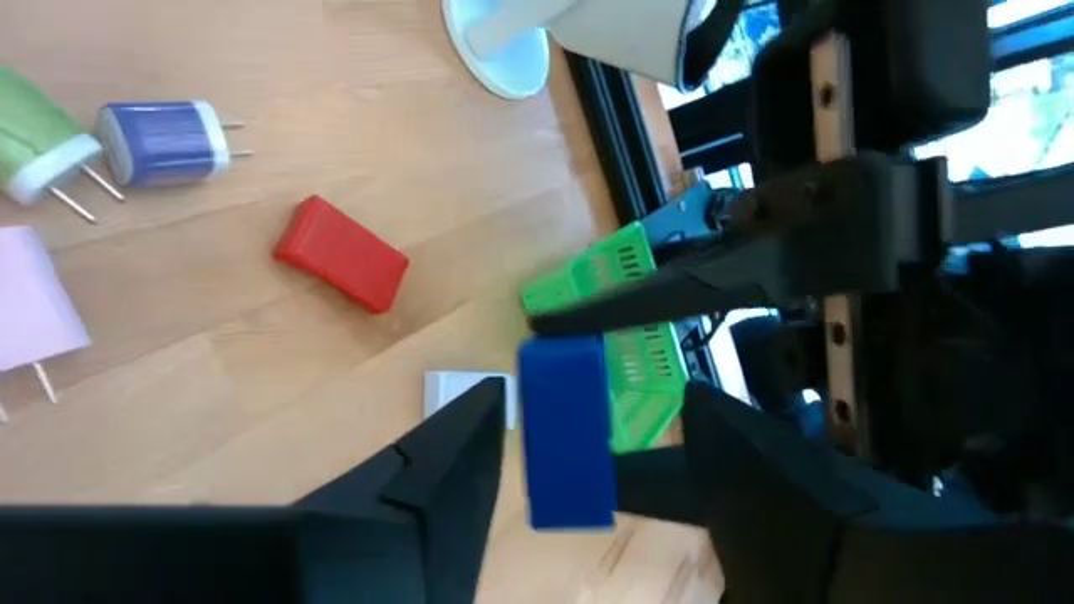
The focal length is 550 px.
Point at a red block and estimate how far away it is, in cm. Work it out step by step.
Location: (326, 245)
Opposite edges: (290, 223), (398, 284)
Apparent size = sqrt((398 - 290)^2 + (284 - 223)^2) = 124 px
True size ≈ 6.2 cm
Distance from the camera = focal length * true size / apparent size = 550 * 6.2 / 124 = 27.5 cm
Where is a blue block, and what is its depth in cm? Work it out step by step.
Location: (561, 361)
Opposite edges: (560, 337), (574, 528)
Apparent size = sqrt((574 - 560)^2 + (528 - 337)^2) = 192 px
True size ≈ 3.5 cm
Distance from the camera = focal length * true size / apparent size = 550 * 3.5 / 192 = 10.0 cm
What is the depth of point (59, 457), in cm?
19.2
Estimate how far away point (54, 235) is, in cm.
19.8
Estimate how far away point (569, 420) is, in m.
0.10
